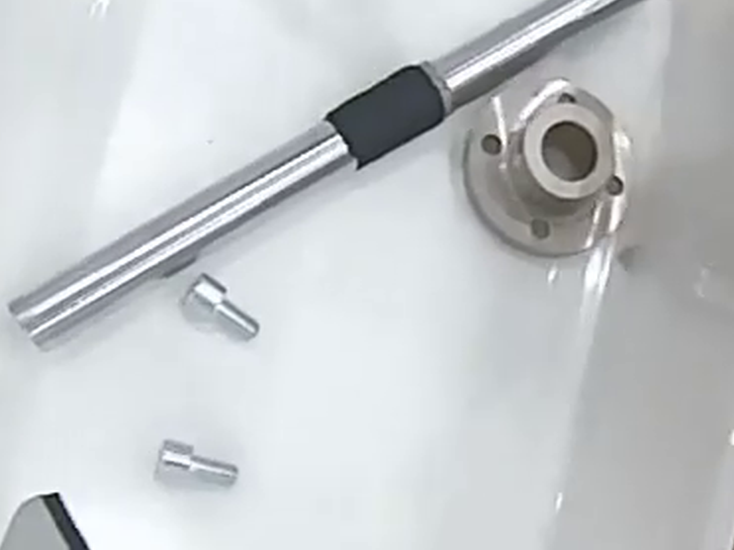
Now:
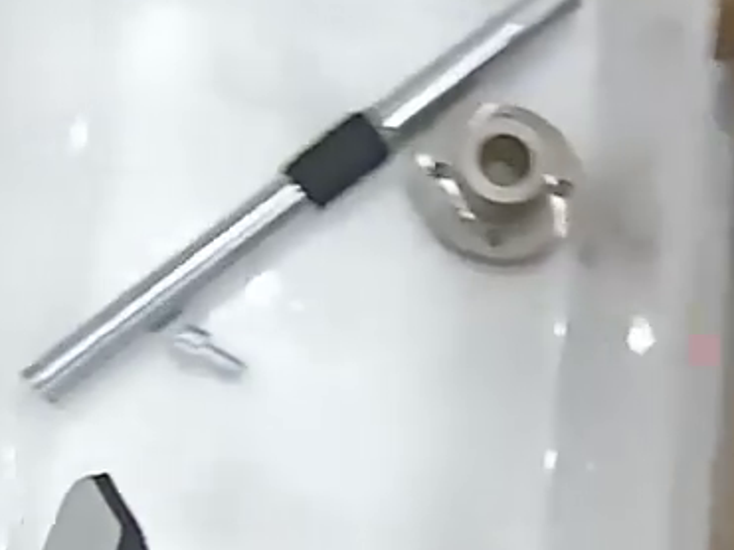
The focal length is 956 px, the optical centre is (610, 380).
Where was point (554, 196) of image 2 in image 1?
[609, 195]
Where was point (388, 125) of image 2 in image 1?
[447, 85]
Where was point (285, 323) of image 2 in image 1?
[305, 285]
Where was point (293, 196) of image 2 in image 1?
[337, 149]
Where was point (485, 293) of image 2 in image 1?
[518, 283]
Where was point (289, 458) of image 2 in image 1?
[296, 431]
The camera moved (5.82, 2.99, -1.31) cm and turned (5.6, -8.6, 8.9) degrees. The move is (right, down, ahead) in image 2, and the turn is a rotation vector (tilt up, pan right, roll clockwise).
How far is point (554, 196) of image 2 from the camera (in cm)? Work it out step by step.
In image 1: (609, 195)
Lens distortion: small
Corrected for the turn = (609, 195) rotated by (-5.6, 8.6, -8.9) degrees = (731, 280)
Shift in x = 731 - 554 = 177 px
Pixels from centre = 731 - 610 = 121 px
Depth = (focal length × move right - pixels from centre × move ahead) / shift = (956 × 5.82 - 121 × (-1.31)) / 177 = (5563.92 - (-158.51)) / 177 = 5722.43 / 177 = 32.3 cm
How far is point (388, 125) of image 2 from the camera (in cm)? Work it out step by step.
In image 1: (447, 85)
Lens distortion: small
Corrected for the turn = (447, 85) rotated by (-5.6, 8.6, -8.9) degrees = (559, 205)
Shift in x = 559 - 388 = 171 px
Pixels from centre = 559 - 610 = -51 px
Depth = (focal length × move right - pixels from centre × move ahead) / shift = (956 × 5.82 - (-51) × (-1.31)) / 171 = (5563.92 - 66.81) / 171 = 5497.11 / 171 = 32.1 cm
